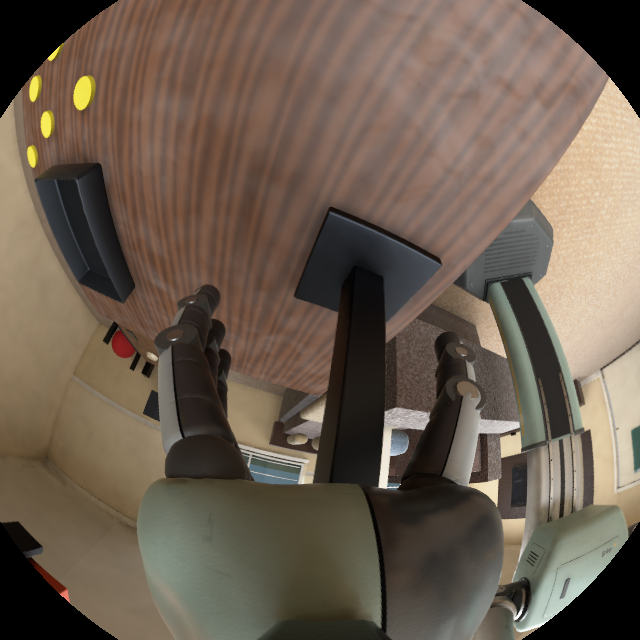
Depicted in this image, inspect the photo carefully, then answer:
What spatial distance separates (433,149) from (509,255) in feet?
2.888

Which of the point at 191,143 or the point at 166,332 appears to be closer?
the point at 166,332

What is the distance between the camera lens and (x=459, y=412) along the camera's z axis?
0.228 ft

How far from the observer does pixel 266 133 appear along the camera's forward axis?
0.359 ft

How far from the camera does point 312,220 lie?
0.161 m

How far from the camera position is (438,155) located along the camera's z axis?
0.103 metres

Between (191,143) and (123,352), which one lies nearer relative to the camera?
(191,143)

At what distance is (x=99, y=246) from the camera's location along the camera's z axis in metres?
0.160

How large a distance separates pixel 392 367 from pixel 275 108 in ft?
2.160

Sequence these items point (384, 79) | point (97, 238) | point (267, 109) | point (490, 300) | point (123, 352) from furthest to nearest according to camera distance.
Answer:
point (123, 352) > point (490, 300) > point (97, 238) > point (267, 109) > point (384, 79)

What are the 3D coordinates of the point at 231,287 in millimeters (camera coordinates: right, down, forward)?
(-98, -36, 237)

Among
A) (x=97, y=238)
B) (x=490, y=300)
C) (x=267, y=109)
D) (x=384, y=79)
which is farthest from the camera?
(x=490, y=300)

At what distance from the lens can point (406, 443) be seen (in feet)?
4.070

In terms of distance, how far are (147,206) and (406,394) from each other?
672 mm

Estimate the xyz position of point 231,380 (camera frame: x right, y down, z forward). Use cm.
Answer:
(-132.3, 90.4, 315.2)

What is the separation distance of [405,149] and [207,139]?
0.440ft

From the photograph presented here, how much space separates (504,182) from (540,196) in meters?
1.124

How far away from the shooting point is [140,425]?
2.273 metres

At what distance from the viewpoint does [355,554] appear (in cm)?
1.8

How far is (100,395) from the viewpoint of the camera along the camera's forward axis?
86.48 inches

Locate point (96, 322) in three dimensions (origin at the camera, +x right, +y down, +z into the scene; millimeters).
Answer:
(-3881, 43, 2599)

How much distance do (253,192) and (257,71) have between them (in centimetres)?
9.1

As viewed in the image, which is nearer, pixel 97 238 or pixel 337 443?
pixel 337 443
